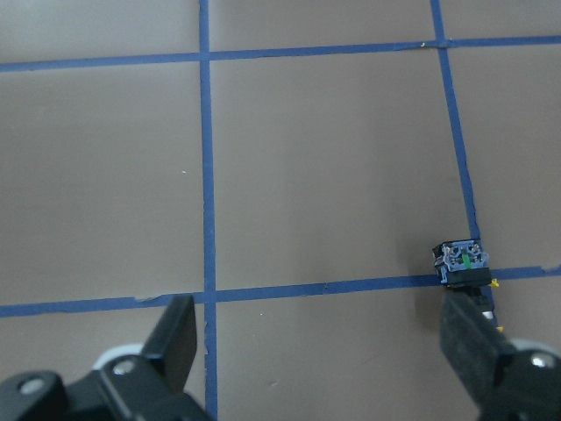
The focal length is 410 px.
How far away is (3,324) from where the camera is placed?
0.340m

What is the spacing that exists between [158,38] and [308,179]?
0.208 meters

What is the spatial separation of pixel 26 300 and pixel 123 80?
217 millimetres

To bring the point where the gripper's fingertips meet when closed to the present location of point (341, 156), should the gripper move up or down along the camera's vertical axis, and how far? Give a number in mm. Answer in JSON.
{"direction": "up", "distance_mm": 88}

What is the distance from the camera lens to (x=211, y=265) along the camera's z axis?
0.357 meters

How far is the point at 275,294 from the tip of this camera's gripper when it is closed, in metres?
0.198

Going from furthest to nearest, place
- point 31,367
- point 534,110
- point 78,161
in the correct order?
point 534,110, point 78,161, point 31,367

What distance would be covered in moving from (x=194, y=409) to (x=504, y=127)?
408 millimetres

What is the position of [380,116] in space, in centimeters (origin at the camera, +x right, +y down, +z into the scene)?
(9.0, -8.9, 39.5)

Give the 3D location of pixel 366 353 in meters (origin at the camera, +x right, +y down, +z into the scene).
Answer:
(0.066, 0.121, 0.343)

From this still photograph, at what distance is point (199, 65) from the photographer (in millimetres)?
402

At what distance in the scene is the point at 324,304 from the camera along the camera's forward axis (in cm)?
35.2

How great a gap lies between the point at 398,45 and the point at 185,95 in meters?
0.218

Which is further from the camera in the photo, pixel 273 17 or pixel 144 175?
pixel 273 17

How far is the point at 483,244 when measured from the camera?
0.370m

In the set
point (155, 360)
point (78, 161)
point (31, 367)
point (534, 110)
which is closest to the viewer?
point (155, 360)

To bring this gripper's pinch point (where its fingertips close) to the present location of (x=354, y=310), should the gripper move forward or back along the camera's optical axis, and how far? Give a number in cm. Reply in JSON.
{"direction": "forward", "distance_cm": 19.2}

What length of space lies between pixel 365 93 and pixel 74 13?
11.94 inches

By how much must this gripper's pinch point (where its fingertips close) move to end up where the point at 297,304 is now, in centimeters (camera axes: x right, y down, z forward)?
(-0.3, 4.3, 19.2)

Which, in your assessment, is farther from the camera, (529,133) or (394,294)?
(529,133)

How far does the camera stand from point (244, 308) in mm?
349

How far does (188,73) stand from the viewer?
39.9 centimetres

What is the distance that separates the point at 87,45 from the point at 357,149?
28.4 centimetres

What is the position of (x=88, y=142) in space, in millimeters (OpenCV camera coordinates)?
(-184, -62, 380)

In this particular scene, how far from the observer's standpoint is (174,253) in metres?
0.358

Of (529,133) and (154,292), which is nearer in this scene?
(154,292)

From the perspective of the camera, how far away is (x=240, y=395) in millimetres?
332
